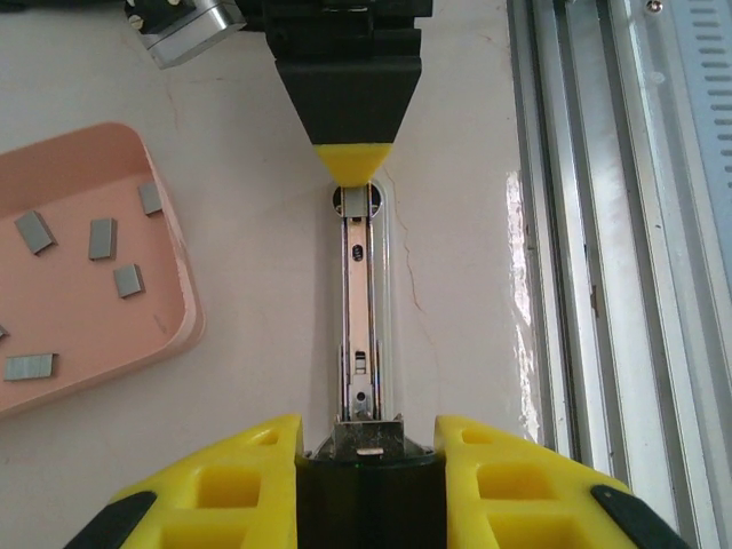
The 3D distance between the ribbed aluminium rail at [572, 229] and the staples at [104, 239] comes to 0.273 metres.
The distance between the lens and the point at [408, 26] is 0.182 metres.
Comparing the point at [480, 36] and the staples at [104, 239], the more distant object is the point at [480, 36].
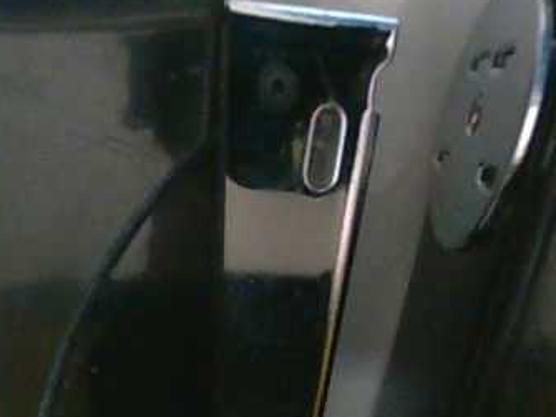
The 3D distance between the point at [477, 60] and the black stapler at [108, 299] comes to 0.048 metres.
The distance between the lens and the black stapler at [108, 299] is 0.062 metres.
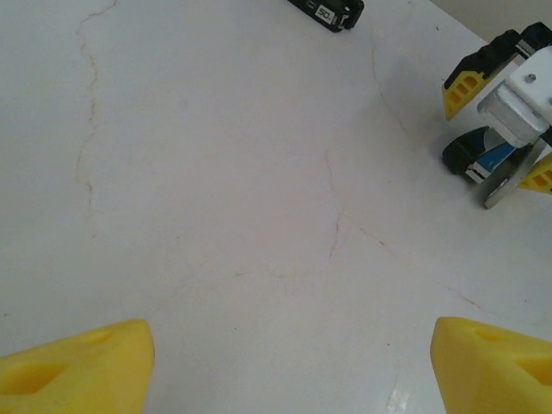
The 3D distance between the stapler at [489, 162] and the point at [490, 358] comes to 0.282 metres.
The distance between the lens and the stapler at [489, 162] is 0.305 metres.
